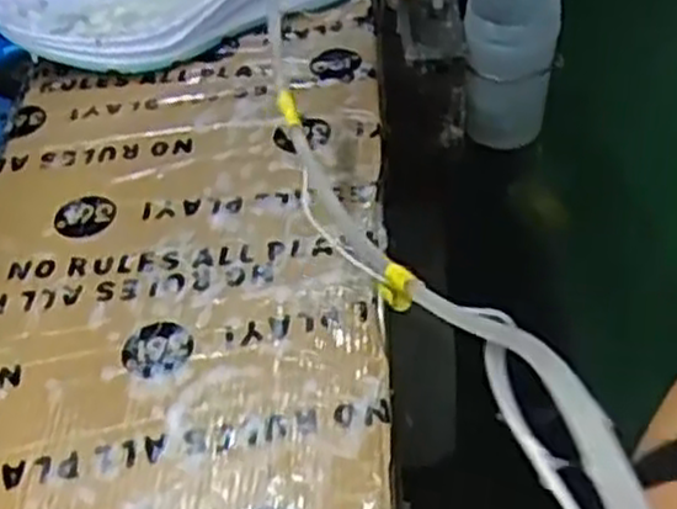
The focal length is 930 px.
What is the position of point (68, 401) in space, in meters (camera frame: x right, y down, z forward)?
(-0.125, 0.068, 0.431)

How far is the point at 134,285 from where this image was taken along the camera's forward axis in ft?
1.565

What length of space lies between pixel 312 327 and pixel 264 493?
0.087m

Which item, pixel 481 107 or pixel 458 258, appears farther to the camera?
pixel 458 258

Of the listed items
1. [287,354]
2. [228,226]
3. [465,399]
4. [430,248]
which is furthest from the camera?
[465,399]

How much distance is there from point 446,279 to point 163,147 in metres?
0.513

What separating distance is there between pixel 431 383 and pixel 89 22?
0.633 meters

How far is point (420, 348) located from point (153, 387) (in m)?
0.663

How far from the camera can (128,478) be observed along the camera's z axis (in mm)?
401

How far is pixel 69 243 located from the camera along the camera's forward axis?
0.503 metres

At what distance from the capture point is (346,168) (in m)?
0.521

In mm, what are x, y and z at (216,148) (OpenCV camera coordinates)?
(-72, -63, 546)

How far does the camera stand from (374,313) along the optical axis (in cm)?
43.7

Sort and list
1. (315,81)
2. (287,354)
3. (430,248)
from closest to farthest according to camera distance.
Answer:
(287,354) → (315,81) → (430,248)

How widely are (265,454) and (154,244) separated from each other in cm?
14.7

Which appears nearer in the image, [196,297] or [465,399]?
[196,297]

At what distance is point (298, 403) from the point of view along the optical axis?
1.364ft

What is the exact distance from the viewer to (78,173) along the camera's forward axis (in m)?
0.543

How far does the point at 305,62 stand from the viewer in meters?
0.602

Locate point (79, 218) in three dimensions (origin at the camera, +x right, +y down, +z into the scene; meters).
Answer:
(-0.144, -0.020, 0.515)

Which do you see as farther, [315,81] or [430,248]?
[430,248]

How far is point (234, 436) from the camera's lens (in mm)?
408

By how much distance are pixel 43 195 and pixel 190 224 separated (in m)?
0.095
